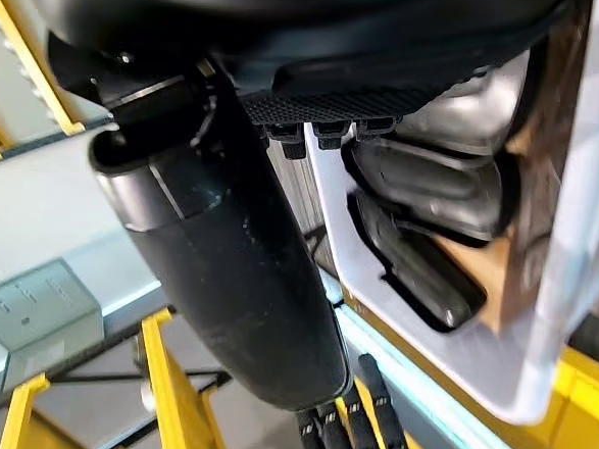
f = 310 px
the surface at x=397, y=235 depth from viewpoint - 48.8 centimetres
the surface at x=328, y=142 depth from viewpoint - 16.6 centimetres
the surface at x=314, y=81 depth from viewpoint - 6.2 centimetres
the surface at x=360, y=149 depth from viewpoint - 47.9 centimetres
